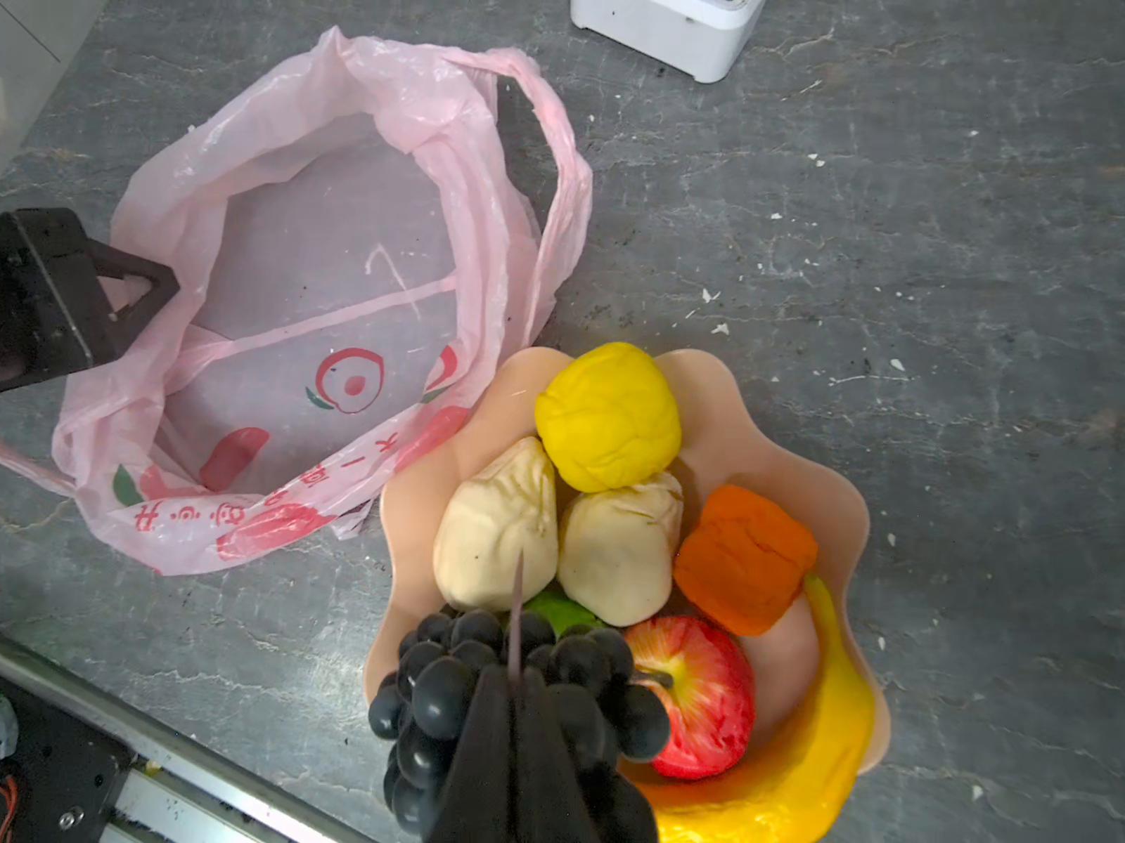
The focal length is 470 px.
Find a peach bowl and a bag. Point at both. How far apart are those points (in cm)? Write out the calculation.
Peach bowl: at (725, 449), depth ≈ 26.4 cm
Bag: at (337, 220), depth ≈ 36.7 cm
Offset in the image plane ≈ 30.2 cm
Depth offset = 36.7 - 26.4 = 10.3 cm
Total distance = sqrt(offset in the image plane^2 + depth offset^2) = sqrt(30.2^2 + 10.3^2) = 31.9 cm
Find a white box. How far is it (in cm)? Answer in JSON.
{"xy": [693, 33], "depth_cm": 33.2}
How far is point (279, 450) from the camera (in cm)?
32.8
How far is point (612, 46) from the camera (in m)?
0.378
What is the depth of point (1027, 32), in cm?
35.0
